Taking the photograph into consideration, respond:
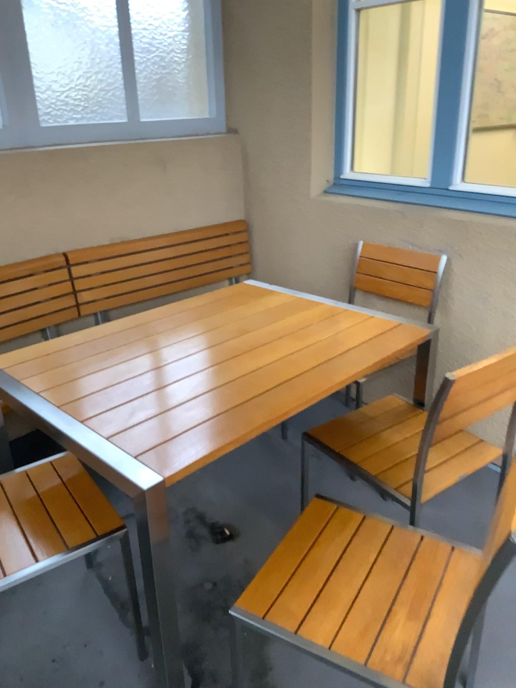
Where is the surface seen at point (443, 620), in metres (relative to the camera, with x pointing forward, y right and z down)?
(1.17, 0.38, 0.58)

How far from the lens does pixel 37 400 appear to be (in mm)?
1507

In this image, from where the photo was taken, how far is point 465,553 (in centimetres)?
136

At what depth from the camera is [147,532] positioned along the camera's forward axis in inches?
59.2

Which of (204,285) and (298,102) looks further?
(204,285)

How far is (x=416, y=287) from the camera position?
245 cm

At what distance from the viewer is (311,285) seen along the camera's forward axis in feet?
9.94

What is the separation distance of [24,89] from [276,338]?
5.45 feet

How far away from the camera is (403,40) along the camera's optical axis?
3.15 m

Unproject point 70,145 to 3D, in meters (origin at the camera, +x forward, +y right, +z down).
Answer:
(2.63, -0.86, -0.88)

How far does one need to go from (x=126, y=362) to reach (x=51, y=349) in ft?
0.96

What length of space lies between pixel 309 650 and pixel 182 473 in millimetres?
429

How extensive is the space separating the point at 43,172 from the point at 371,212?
1.47 meters

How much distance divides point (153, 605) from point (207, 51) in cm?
286

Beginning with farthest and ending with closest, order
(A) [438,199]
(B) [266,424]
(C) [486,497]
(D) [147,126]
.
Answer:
(D) [147,126] > (A) [438,199] > (C) [486,497] > (B) [266,424]

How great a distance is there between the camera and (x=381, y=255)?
2.55 meters

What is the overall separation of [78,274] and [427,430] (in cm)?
179

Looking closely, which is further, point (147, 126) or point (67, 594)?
point (147, 126)

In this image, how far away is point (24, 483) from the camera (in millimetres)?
1636

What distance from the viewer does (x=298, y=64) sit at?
9.03 feet

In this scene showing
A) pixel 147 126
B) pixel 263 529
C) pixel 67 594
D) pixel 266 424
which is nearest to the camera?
pixel 266 424

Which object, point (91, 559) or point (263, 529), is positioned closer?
point (91, 559)

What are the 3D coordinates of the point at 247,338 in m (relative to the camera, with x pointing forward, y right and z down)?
(1.86, -0.03, 0.01)
